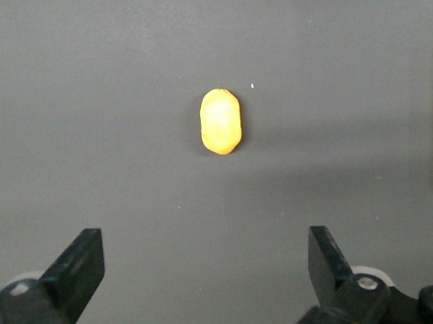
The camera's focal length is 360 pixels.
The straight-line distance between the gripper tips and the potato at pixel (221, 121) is 31.6 cm.
